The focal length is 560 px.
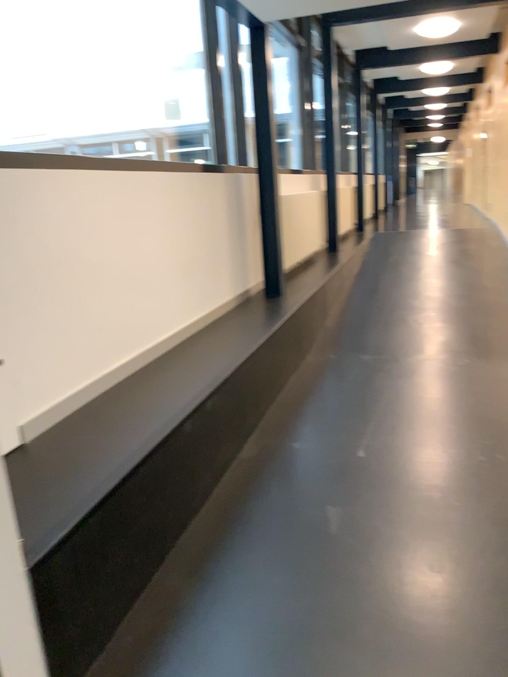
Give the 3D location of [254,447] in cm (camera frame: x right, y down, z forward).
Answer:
(1, 65, 315)

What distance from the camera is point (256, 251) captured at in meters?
4.95

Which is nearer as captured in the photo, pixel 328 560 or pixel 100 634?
pixel 100 634

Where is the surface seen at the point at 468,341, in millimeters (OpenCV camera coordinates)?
(1767, 83, 4613)

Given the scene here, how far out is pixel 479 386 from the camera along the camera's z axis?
3.75m

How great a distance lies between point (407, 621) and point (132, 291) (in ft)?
6.95

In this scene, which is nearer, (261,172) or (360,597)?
(360,597)

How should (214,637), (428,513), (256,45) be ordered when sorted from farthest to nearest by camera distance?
(256,45) > (428,513) > (214,637)

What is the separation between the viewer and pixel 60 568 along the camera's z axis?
164cm

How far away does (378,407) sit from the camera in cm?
354

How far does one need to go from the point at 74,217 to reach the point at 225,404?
47.8 inches

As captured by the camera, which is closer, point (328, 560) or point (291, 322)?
point (328, 560)

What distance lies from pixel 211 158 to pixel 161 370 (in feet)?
7.29

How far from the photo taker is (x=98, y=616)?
1.82 meters

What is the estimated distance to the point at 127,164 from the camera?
3029mm

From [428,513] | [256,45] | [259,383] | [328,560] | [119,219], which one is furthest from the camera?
[256,45]

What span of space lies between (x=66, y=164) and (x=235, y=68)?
2.53 m

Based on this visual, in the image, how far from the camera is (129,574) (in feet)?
6.69

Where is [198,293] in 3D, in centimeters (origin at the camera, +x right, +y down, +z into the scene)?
(-39, -27, 408)

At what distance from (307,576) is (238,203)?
3347 mm

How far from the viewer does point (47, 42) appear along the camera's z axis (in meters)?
4.02

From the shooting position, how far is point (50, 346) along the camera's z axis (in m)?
2.44

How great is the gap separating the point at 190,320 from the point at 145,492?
1.89m
